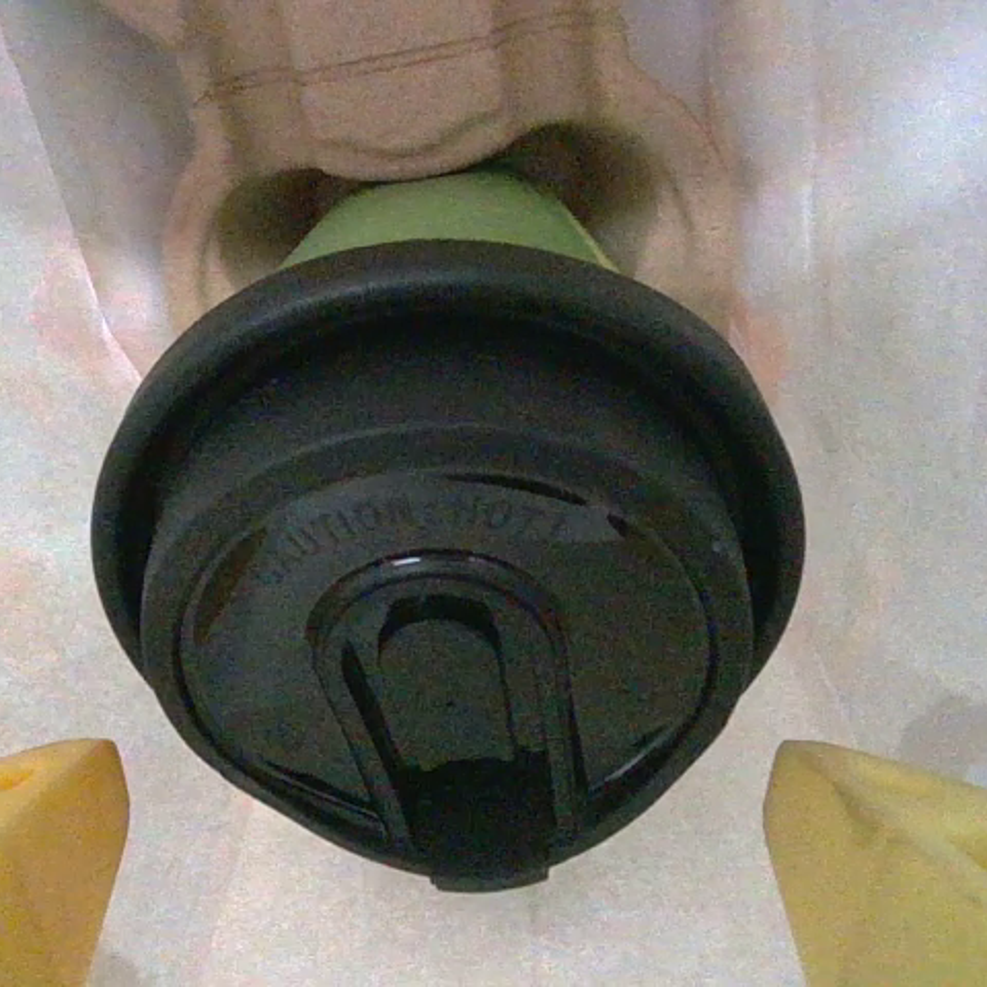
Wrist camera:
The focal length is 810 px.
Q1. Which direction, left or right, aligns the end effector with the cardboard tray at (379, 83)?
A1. Left.

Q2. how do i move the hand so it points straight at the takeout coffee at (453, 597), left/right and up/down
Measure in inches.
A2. 0.0in to the right and 0.9in up.

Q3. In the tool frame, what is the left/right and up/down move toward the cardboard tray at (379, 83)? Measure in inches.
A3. 0.5in to the left and 2.9in up.

